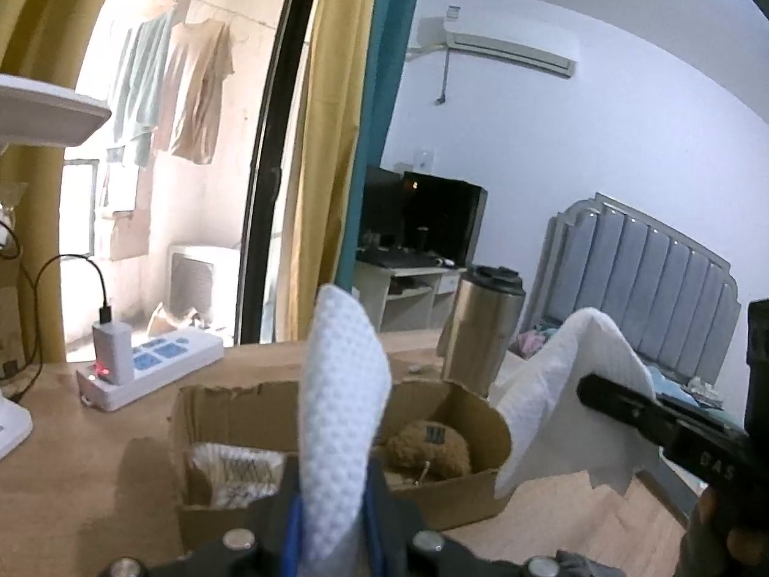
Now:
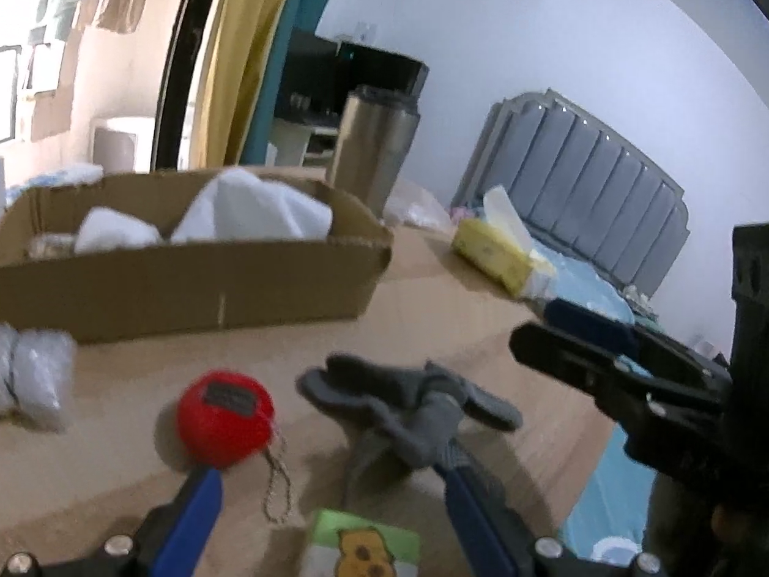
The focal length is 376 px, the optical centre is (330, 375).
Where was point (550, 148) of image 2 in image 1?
[606, 254]
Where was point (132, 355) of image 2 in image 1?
hidden
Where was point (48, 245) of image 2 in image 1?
[221, 460]
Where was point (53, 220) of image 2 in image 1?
[207, 420]
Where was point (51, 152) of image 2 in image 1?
[130, 273]
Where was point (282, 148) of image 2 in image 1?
[364, 290]
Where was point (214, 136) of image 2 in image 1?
[304, 284]
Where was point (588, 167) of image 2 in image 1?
[642, 266]
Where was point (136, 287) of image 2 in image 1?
hidden
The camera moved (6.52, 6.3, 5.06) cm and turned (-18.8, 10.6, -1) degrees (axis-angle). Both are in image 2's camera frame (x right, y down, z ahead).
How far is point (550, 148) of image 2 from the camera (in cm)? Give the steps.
Same point in image 1: (606, 254)
Lens distortion: too large to triangulate
Estimated depth ~ 153.1 cm
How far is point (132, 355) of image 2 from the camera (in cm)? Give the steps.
Same point in image 1: hidden, so can't triangulate
Estimated depth ~ 20.1 cm
